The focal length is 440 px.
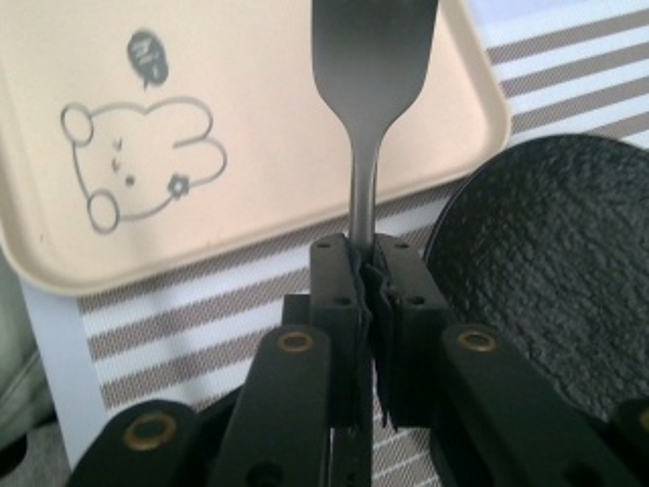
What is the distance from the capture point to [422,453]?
221 millimetres

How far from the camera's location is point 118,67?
227 millimetres

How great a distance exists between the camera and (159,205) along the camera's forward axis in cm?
21.8

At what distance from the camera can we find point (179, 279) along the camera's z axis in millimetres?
215

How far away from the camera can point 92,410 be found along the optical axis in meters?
0.199

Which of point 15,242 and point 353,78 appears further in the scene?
point 15,242

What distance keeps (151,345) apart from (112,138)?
0.344 feet

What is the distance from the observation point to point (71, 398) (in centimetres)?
19.8

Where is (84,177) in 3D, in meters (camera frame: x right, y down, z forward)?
(-0.118, -0.032, 0.214)

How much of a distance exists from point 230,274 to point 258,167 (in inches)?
2.27

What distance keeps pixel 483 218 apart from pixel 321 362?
0.621 feet

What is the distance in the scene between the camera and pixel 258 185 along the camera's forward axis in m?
0.228

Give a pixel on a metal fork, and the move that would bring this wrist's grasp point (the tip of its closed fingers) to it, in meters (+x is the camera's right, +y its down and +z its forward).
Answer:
(372,59), offset (0.003, -0.048, -0.013)

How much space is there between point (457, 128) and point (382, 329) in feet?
0.667

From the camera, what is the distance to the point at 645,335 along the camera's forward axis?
0.246 meters

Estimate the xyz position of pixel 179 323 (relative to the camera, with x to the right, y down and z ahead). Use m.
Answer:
(-0.070, 0.039, 0.212)

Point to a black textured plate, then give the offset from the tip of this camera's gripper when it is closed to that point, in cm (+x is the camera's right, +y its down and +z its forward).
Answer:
(601, 274), offset (14.8, 1.1, 13.5)

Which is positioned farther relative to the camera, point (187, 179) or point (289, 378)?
point (187, 179)
